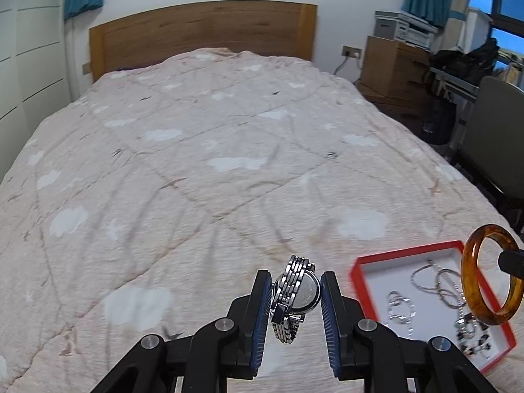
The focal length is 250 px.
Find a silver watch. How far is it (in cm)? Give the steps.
Location: (297, 288)
Edges: (273, 286), (310, 310)
Size in pixels = sqrt((310 - 273)**2 + (310 - 286)**2) = 44 px
Physical size ~ 2.0 cm
Depth = focal length * physical size / size in pixels = 250 * 2.0 / 44 = 11.4 cm
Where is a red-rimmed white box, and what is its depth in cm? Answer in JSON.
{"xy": [375, 275], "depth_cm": 32.8}
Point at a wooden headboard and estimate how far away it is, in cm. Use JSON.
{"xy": [266, 28], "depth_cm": 126.7}
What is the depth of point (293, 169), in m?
0.506
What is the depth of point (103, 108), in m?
0.713
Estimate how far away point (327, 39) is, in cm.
146.4
